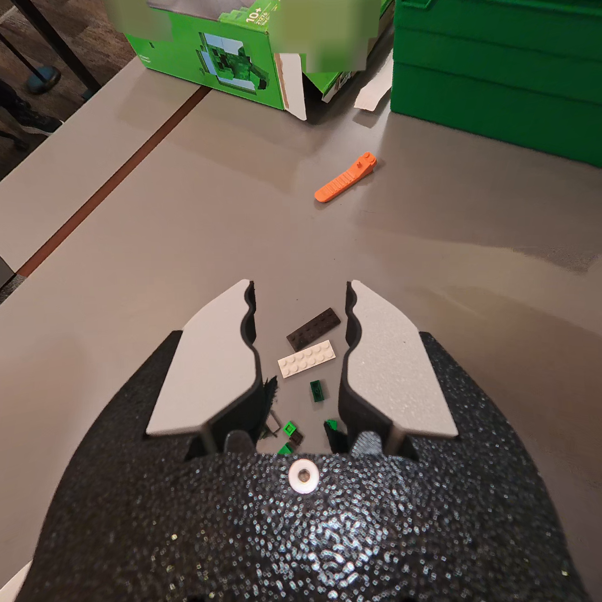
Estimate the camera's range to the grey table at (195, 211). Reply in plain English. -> Maybe 11.4in.
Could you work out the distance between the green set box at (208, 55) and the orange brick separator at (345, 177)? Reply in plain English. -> ~9.0in
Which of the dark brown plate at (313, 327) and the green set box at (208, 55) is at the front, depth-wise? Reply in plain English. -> That would be the dark brown plate.
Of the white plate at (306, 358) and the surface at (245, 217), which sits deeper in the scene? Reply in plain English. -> The surface at (245, 217), I'd say.
